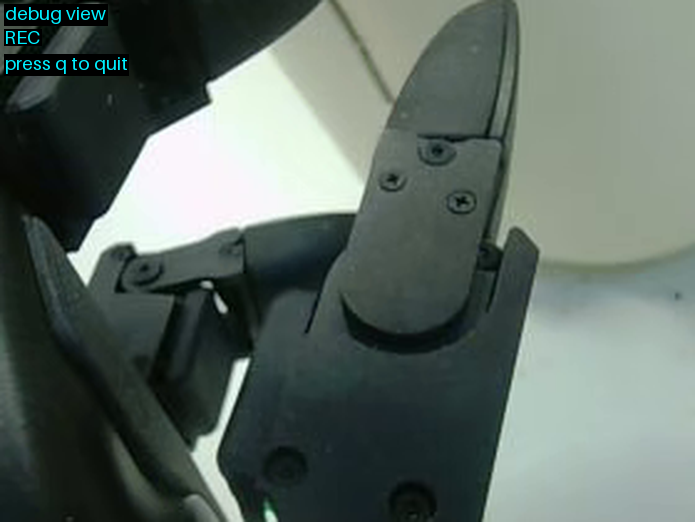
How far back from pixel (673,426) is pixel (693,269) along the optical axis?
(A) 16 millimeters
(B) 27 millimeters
(B)
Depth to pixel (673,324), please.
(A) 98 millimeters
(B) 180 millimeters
(B)
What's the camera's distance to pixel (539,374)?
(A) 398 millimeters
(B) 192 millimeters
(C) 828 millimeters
(B)
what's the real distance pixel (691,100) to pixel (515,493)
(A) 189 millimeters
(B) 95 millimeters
(B)
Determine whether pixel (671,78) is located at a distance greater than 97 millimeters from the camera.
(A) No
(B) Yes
(B)
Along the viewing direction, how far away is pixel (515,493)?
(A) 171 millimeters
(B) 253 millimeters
(A)
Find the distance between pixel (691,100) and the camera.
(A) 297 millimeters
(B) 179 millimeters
(B)
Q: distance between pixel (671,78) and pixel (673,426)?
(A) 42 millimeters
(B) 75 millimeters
(B)
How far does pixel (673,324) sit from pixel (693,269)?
16 millimeters
